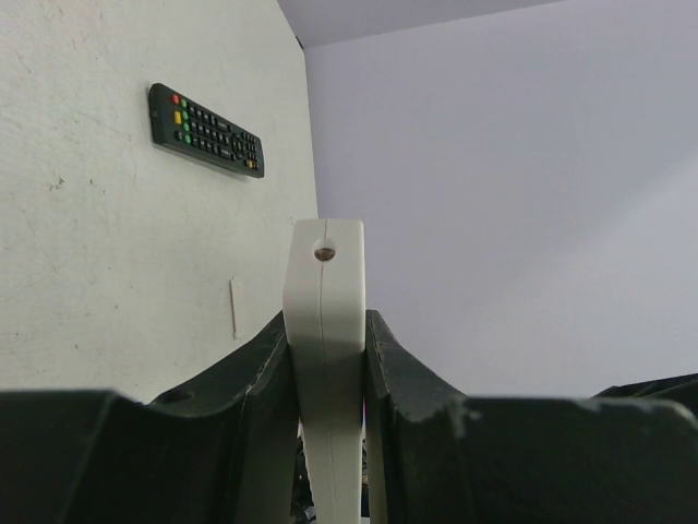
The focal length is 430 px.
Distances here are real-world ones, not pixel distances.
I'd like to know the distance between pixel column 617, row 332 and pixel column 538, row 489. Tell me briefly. It comes to 87.7 centimetres.
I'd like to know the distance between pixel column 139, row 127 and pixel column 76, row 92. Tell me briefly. It comes to 5.8 centimetres.
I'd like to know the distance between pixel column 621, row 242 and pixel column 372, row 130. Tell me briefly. It comes to 51.4 centimetres.
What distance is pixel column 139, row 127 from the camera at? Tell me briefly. The depth is 31.6 centimetres.
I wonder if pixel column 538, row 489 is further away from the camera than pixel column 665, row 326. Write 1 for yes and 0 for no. 0
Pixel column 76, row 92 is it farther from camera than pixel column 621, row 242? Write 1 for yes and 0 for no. 0
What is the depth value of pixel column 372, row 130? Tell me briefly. 87.3 centimetres.
